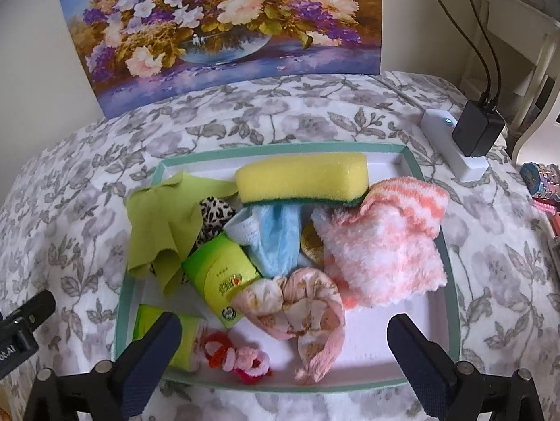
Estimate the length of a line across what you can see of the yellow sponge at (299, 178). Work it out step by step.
Actual span ≈ 9.5 cm
Endpoints: (235, 178), (368, 178)
Apparent span = 368 - 235 = 133 px
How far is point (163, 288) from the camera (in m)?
0.18
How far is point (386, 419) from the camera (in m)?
0.15
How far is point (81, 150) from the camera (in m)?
0.38
